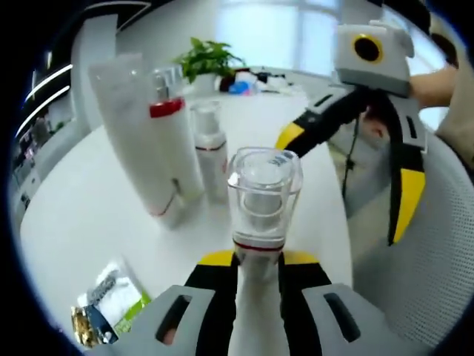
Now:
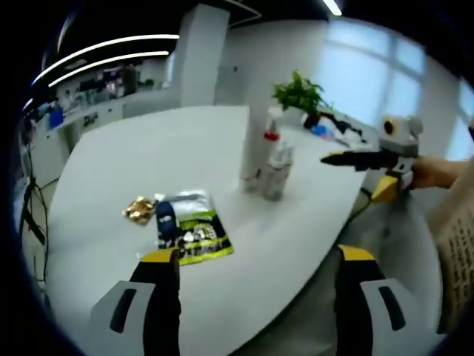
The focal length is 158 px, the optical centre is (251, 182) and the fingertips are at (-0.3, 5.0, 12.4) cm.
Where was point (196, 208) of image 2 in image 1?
[123, 299]
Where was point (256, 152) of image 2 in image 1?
[149, 157]
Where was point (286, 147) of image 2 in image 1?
[203, 113]
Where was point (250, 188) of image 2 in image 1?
[180, 214]
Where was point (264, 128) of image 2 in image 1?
[145, 102]
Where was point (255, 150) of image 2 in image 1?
[143, 155]
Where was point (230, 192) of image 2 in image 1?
[155, 241]
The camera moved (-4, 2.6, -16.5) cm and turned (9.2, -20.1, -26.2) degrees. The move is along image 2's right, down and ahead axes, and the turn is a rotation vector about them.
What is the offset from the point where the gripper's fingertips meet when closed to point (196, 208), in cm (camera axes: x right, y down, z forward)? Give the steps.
Match in image 1: (123, 299)
Lens distortion: too large to triangulate
Estimated depth ≈ 28.2 cm
Right of the camera ≈ -10.5 cm
Down from the camera ≈ 4.8 cm
From the fingertips = (right, down, depth) - fingertips = (-10.5, 4.8, 28.2) - (-0.3, 5.0, 12.4) = (-10.2, -0.2, 15.8) cm
Between the fingers? no
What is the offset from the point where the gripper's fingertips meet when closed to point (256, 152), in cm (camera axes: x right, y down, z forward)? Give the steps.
Match in image 1: (149, 157)
Lens distortion: too large to triangulate
Estimated depth ≈ 30.3 cm
Right of the camera ≈ 0.9 cm
Down from the camera ≈ -5.9 cm
From the fingertips = (right, down, depth) - fingertips = (0.9, -5.9, 30.3) - (-0.3, 5.0, 12.4) = (1.2, -10.9, 17.9) cm
Between the fingers? no
